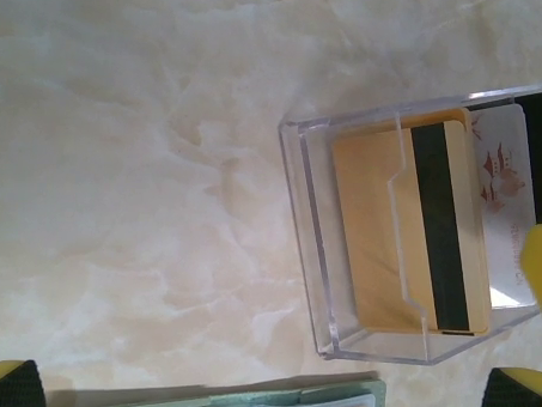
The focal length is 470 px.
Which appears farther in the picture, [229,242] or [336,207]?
[336,207]

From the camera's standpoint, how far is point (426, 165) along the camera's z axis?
0.189 meters

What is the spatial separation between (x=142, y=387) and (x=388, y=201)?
12.0 cm

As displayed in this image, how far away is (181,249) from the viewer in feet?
0.560

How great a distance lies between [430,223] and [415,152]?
0.096 ft

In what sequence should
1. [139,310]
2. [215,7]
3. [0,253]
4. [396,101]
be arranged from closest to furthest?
1. [0,253]
2. [139,310]
3. [215,7]
4. [396,101]

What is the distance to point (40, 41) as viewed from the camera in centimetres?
14.3

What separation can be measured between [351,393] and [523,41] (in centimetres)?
27.6

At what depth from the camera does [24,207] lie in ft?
0.455

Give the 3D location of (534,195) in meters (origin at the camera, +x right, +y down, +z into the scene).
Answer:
(0.117, -0.003, 0.211)

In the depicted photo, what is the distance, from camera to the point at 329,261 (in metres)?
0.216

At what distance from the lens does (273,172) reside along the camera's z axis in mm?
197

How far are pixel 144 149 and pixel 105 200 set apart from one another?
0.022 m

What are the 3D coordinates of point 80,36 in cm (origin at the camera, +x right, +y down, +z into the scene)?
(-6.1, -5.4, 15.0)

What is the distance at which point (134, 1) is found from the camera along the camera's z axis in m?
0.162

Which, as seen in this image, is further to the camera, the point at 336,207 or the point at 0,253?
the point at 336,207

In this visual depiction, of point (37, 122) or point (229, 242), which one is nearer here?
point (37, 122)

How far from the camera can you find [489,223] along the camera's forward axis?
204 mm

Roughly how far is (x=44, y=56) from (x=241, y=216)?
0.088 metres

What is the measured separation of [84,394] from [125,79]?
105 mm

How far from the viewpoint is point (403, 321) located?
0.673 feet

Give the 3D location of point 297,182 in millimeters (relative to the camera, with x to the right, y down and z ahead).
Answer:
(11, -9, 205)

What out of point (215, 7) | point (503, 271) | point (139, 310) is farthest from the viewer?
point (503, 271)
